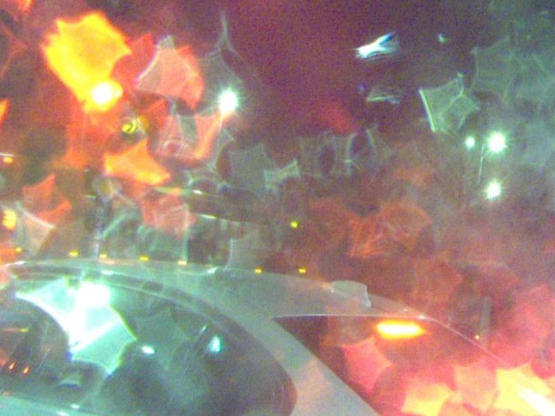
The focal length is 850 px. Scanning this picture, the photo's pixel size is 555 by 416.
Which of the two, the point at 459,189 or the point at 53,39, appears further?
the point at 53,39

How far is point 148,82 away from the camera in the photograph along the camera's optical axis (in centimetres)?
6487

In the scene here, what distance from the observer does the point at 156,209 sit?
30377 mm

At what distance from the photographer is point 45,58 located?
66.6 meters

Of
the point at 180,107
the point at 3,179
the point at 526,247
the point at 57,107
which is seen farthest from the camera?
the point at 180,107

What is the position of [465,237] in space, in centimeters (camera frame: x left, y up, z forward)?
(-378, -57, 1673)

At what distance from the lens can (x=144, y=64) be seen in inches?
2495

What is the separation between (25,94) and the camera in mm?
43265

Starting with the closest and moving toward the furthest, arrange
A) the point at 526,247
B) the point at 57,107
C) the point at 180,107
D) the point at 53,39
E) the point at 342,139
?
the point at 526,247, the point at 342,139, the point at 57,107, the point at 53,39, the point at 180,107

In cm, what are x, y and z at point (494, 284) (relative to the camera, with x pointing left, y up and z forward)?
(-382, -128, 1455)

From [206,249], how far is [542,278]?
1980cm

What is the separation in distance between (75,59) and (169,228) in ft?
127

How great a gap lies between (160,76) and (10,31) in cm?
1660

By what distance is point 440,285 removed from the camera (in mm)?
10074

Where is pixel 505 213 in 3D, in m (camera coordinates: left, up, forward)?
(-4.75, -0.10, 17.24)

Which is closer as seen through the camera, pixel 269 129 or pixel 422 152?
pixel 269 129

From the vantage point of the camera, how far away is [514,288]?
1410 centimetres

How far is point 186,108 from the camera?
250ft

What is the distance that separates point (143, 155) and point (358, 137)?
1706 centimetres

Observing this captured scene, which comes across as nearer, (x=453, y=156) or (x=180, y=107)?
(x=453, y=156)

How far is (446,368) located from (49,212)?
77.9 ft

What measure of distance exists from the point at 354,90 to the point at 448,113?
815 cm

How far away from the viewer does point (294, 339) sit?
2.44m
